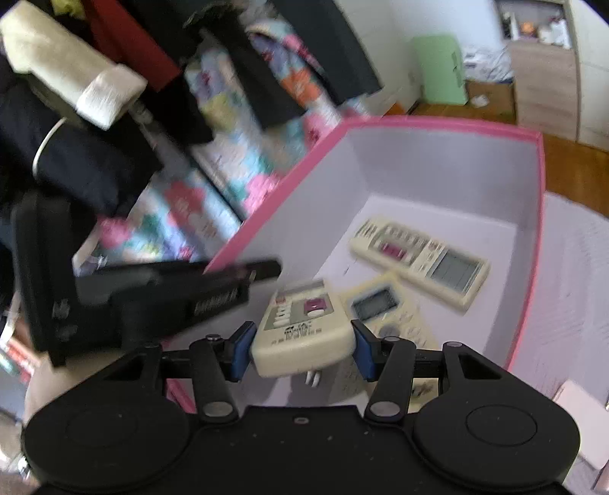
Tell me the distance from the camera to the spot at pixel (464, 210). I need it in centimetres. Tell me briefly.
Answer: It's 26.3 cm away.
Where along the depth axis is the spot at pixel (346, 288), counting from the camera? I need it in centimetres. Tell me briefly.
Answer: 28.2 cm, roughly.
Distance of the spot at pixel (417, 295) from the lens? I need it in centimetres. Tell me briefly.
Answer: The camera is 24.1 cm from the spot at pixel (417, 295).
Depth estimate for the spot at pixel (261, 83), please. I need it in centimetres. Tell me briefly.
Answer: It's 74.4 cm away.
Find the real distance, not the image one, between the spot at pixel (394, 106) and the spot at pixel (464, 210). I need it in centimetres. Tell me briefly.
Answer: I'd say 134.8 cm.
